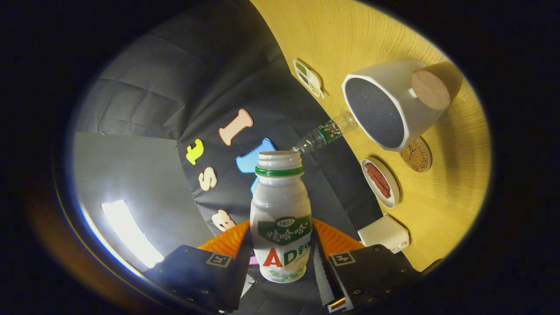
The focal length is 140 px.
For the small white juice bottle at (281, 210) and the white box at (385, 234), which is farther from the camera? the white box
For the surface at (282, 100) and the surface at (350, 124), which is farther from the camera? the surface at (282, 100)
Can you measure the white box at (385, 234) to the small white juice bottle at (281, 210)? 39.8 cm
Measure the surface at (201, 155) to the surface at (261, 65), straight line. 84.8 cm
i need the depth for the surface at (211, 199) 92.7 cm
Compute the depth of the surface at (239, 205) in camera coordinates. 83.8 cm
